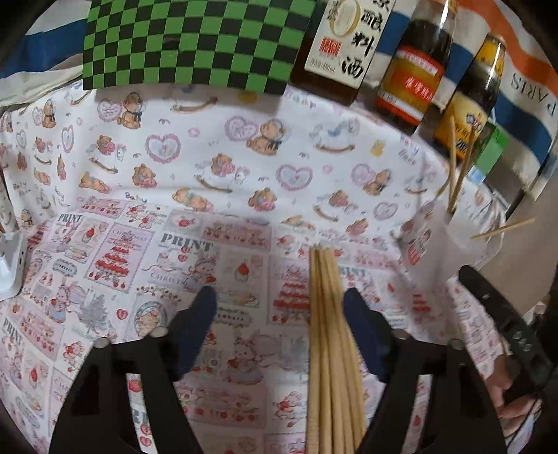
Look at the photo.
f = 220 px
How far from the spot at pixel <453, 286> is the spot at pixel <362, 253> (meters)? Tell me briefly.
Answer:
approx 0.208 m
How far apart, point to point, are the spot at pixel <128, 171> and the spot at pixel <376, 136> (meters)? Answer in a sentence.
Answer:
That's roughly 0.257 m.
depth of the spot at pixel <128, 171>
Give it in meters. Tell me briefly.
Answer:
About 0.181 m.
How far off is the spot at pixel <362, 253> from whoever took this picture (meters)? Tell me briefly.
Answer:
About 0.263 m.
From this vantage point, how far off is the spot at pixel <376, 136> (meters)? Answer in a sentence.
Answer:
That's 0.178 m.
Tell me the distance between the spot at pixel <308, 347> and the spot at pixel <354, 155>. Give it in meters. Tell me briefly.
Answer:
Approximately 0.184 m.
What's the range from the camera to the spot at pixel <237, 326> (meters)? Tell me briefly.
Answer:
Maybe 0.159 m.
